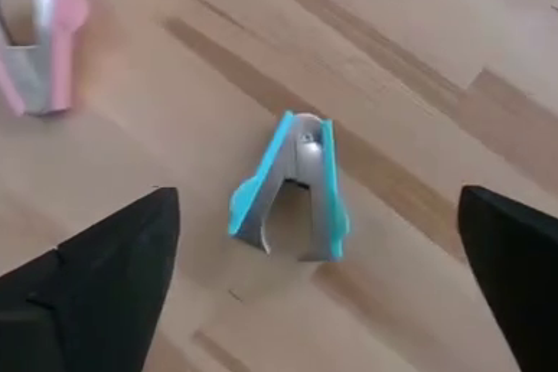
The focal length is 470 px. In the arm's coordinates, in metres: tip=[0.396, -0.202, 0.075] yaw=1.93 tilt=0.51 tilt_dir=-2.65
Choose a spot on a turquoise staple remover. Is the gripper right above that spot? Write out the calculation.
Turquoise staple remover: at (310, 160)
Going straight down, the gripper lands at: (322, 199)
Gap right in the picture ≈ -0.004 m
Gap up in the picture ≈ 0.014 m
Picture right, in the arm's axes = (cos(yaw), sin(yaw)) = (cos(1.93), sin(1.93)) = (-0.352, 0.936)
Picture up, in the arm's axes = (-sin(yaw), cos(yaw)) = (-0.936, -0.352)
Move = gap right × picture right + gap up × picture up = -0.004 × (-0.352, 0.936) + 0.014 × (-0.936, -0.352) = (-0.012, -0.009) m
Target = tip + move = (0.396, -0.202) + (-0.012, -0.009) = (0.384, -0.211) m
Distance to move = √((-0.012)² + (-0.009)²) = 0.015 m
Lined up (within 0.02 m)? 0.015 < 0.02, so yes
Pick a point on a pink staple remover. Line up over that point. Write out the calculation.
Pink staple remover: at (35, 74)
Going straight down, the gripper lands at: (322, 199)
Gap right in the picture ≈ -0.117 m
Gap up in the picture ≈ 0.050 m
Picture right, in the arm's axes = (cos(yaw), sin(yaw)) = (cos(1.93), sin(1.93)) = (-0.352, 0.936)
Picture up, in the arm's axes = (-sin(yaw), cos(yaw)) = (-0.936, -0.352)
Move = gap right × picture right + gap up × picture up = -0.117 × (-0.352, 0.936) + 0.050 × (-0.936, -0.352) = (-0.006, -0.127) m
Target = tip + move = (0.396, -0.202) + (-0.006, -0.127) = (0.390, -0.329) m
Distance to move = √((-0.006)² + (-0.127)²) = 0.127 m
Lined up to begin with (within 0.02 m)? 0.127 ≥ 0.02, so no
